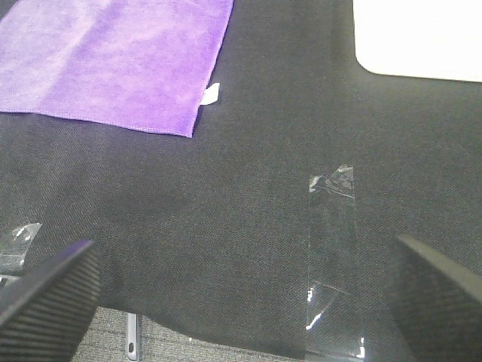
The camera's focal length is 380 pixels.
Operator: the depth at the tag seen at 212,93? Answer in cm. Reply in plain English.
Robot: Roughly 47.3 centimeters from the viewpoint.
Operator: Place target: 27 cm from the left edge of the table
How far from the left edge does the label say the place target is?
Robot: 27 cm
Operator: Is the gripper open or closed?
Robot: The gripper is open.
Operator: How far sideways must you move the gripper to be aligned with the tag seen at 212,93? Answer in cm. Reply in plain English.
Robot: That's 2.9 centimeters left.
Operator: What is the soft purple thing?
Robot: A purple cloth
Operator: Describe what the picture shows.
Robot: Two gripper fingers are over a dark fabric surface with strips of clear tape, a purple cloth at the upper left and part of a white object at the upper right.
